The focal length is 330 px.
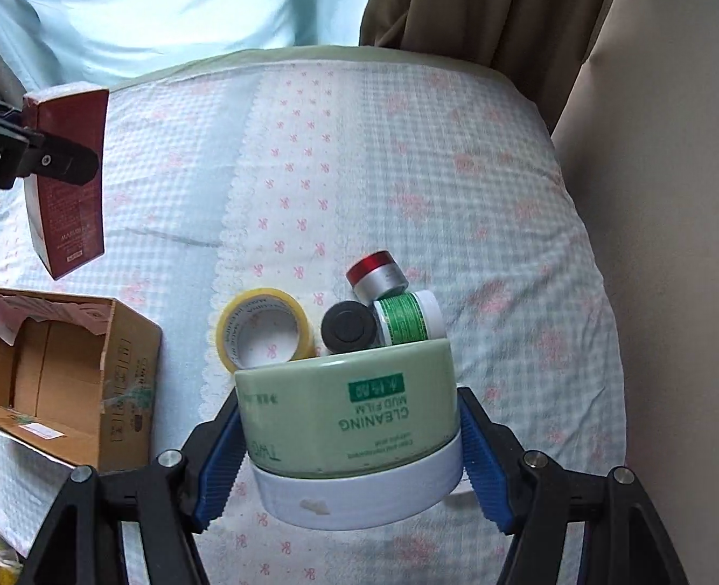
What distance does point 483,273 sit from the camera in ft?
1.21

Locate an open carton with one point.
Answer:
(65, 381)

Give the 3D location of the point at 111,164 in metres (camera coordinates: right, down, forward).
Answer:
(-0.432, -0.233, 0.428)

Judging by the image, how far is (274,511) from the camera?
76 mm

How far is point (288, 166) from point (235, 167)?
0.08m

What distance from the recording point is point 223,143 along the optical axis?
0.44 meters

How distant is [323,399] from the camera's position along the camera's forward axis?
0.07m

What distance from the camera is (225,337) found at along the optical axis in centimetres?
30.5

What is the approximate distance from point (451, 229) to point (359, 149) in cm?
17.2

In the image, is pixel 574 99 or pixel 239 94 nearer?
pixel 239 94

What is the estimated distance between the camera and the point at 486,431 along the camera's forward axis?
83 mm

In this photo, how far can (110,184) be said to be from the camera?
1.347 feet

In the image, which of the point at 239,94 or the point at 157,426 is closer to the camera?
the point at 157,426

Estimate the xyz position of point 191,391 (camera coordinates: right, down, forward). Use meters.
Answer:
(-0.184, 0.107, 0.318)

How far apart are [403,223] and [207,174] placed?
0.28 meters

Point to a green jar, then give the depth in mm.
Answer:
[350,413], 72 mm

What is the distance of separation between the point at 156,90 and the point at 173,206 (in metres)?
0.36

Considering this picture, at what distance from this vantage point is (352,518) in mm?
68

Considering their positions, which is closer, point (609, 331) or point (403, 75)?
point (609, 331)
